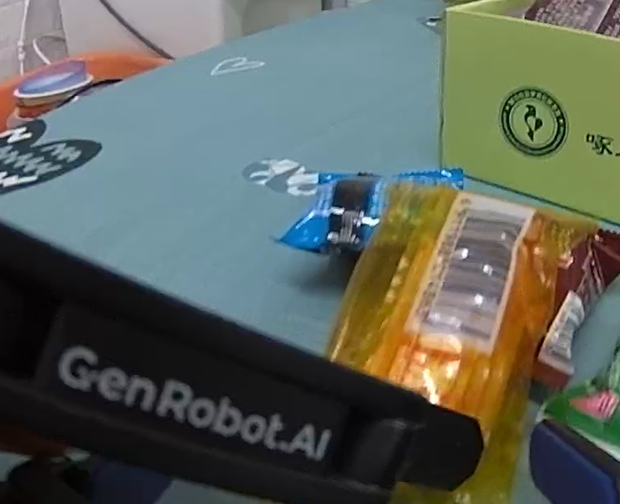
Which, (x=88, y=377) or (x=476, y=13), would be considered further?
(x=476, y=13)

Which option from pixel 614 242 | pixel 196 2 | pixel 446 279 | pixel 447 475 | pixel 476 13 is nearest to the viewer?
pixel 447 475

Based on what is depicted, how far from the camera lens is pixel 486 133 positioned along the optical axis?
30.3cm

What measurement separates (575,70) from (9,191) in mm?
328

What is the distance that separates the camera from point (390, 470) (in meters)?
0.081

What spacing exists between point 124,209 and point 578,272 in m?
0.228

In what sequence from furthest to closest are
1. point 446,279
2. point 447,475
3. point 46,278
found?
point 446,279, point 447,475, point 46,278

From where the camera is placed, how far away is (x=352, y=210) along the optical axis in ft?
0.782

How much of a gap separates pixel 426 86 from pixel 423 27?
0.661ft

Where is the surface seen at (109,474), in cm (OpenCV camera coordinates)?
(-3.7, 3.9, 10.2)

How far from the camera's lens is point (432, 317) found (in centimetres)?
16.1

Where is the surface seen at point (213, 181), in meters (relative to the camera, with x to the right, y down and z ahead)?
(-0.054, -0.039, 0.340)

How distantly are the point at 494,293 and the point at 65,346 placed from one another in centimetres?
12.6

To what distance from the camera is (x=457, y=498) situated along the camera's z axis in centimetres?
15.0

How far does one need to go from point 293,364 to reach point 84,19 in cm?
100.5

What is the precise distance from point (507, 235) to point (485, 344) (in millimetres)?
36

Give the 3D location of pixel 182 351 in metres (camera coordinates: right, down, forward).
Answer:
(-0.014, 0.011, 0.067)

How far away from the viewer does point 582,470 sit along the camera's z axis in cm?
10.4

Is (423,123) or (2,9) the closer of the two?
(423,123)

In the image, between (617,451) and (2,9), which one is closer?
(617,451)

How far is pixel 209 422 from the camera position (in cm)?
6.9

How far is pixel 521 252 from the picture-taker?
6.62 inches

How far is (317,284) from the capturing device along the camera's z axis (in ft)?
0.833
